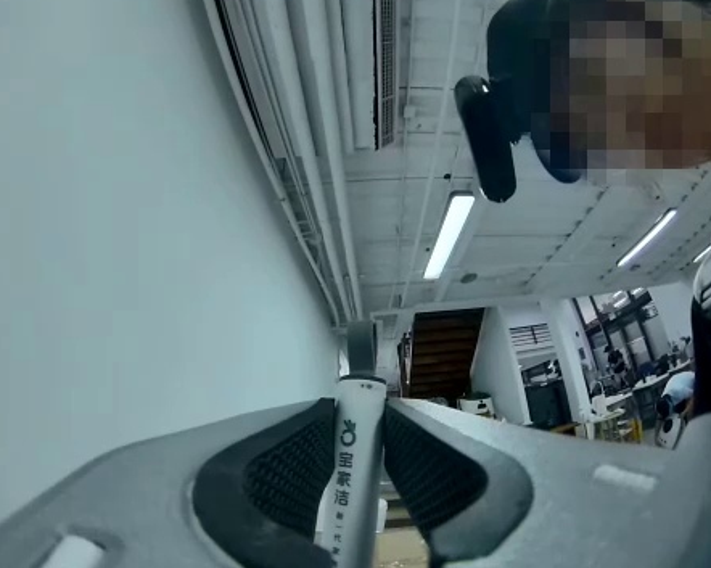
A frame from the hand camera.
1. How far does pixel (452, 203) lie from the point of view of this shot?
5.7 feet.
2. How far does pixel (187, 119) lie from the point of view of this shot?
2.5 feet.
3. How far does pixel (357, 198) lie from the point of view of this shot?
7.0 feet.
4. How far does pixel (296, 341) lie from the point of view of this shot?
6.7 feet.
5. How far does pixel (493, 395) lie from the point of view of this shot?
11.4 feet.
